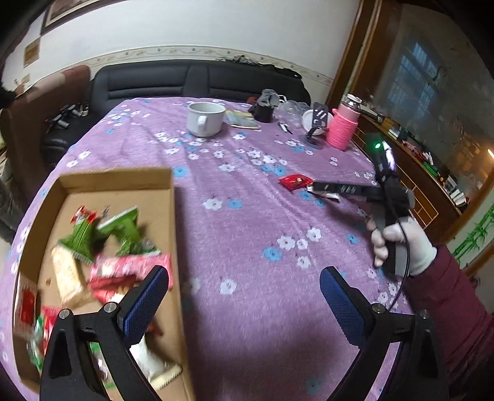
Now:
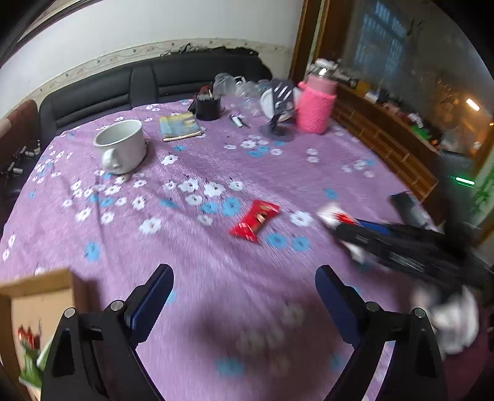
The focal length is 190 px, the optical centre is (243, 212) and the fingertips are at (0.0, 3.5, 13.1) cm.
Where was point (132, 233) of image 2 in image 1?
[213, 168]
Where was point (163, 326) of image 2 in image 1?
[230, 219]
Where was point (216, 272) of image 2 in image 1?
[269, 199]
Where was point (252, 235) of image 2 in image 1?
[293, 186]
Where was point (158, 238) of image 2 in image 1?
[233, 175]
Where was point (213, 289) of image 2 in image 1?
[265, 207]
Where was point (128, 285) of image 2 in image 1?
[208, 194]
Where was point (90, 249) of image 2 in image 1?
[177, 170]
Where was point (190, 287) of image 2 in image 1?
[252, 202]
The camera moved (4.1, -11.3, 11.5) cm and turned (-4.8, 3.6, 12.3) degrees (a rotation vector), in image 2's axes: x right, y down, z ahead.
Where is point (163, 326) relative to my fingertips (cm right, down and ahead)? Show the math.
In image 1: (230, 219)
Lens distortion: too large to triangulate
Depth ≈ 14.3 cm
Right of the camera ≈ -7.5 cm
Down from the camera ≈ 10.7 cm
From the fingertips = (right, down, depth) - fingertips = (-7.5, 10.7, 14.3) - (0.0, 3.5, 13.1) = (-7.5, 7.2, 1.2) cm
Would closing now pinch that exact spot? no
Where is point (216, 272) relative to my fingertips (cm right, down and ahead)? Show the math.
In image 1: (269, 199)
Lens distortion: small
With the camera's turn undone = (269, 199) rotated by (4.8, -3.6, -12.3) degrees = (252, 179)
Parallax in y = 179 - 272 = -93 px
Pixels from centre = 179 - 212 = -33 px
Depth = (focal length · move down - pixels from centre · move ahead) / parallax = (190 · (-11.3) - (-33) · 11.5) / (-93) = (-2147 - (-379.5)) / (-93) = -1767.5 / (-93) = 19.0 cm
Right of the camera ≈ -2.8 cm
Down from the camera ≈ 6.3 cm
From the fingertips = (right, down, depth) - fingertips = (-2.8, 6.3, 19.0) - (0.0, 3.5, 13.1) = (-2.8, 2.8, 5.9) cm
Would closing now pinch that exact spot? no
